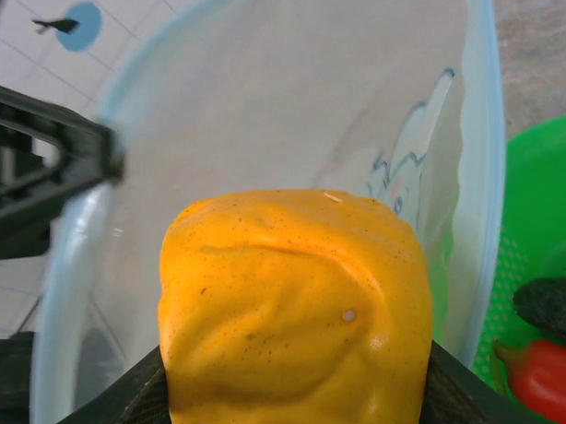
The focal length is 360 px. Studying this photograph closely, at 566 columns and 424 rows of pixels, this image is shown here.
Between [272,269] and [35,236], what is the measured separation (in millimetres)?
102

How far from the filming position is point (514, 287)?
23.2cm

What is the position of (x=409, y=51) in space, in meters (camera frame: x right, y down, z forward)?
(0.146, -0.185, 0.410)

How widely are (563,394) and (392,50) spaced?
377 millimetres

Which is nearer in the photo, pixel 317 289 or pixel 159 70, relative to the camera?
pixel 317 289

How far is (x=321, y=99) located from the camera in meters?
0.46

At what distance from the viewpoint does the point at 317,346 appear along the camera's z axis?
69 millimetres

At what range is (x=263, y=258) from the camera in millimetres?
73

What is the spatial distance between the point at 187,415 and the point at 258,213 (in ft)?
0.14

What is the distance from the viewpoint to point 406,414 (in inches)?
2.86

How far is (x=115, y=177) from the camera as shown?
10.6 centimetres

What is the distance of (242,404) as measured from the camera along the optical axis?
70 millimetres

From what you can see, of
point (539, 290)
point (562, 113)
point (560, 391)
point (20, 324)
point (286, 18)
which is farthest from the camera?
point (20, 324)

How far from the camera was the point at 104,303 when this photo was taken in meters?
0.54

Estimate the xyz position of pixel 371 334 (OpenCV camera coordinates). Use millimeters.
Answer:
(17, 24, 69)

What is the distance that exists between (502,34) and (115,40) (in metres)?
0.58

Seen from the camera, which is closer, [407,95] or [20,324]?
[407,95]

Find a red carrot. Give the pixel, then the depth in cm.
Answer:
(545, 379), 20.0 cm
